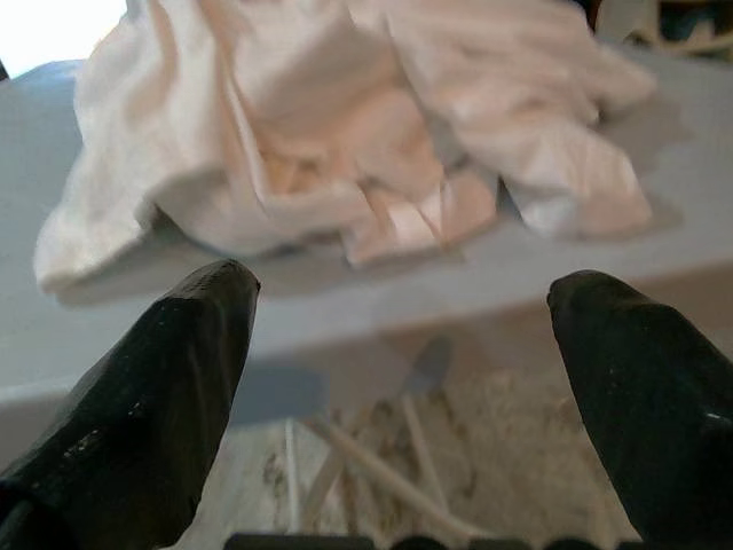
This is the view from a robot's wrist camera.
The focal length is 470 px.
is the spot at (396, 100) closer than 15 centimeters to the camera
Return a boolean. false
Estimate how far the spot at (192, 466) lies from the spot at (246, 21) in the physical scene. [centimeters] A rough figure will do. 20
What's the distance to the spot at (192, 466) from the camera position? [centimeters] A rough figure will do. 7
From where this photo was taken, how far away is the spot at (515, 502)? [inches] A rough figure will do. 33
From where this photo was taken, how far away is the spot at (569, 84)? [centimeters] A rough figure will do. 24
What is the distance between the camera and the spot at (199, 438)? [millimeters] 71
